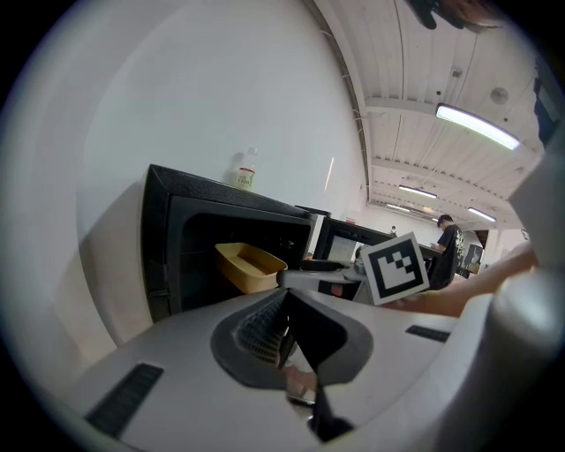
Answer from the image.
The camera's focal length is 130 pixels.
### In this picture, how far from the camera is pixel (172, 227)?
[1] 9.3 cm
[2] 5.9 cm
[1]

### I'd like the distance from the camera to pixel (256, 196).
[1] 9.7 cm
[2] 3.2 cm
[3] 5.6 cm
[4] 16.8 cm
[4]

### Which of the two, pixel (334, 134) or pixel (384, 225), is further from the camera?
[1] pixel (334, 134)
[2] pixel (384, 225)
[2]

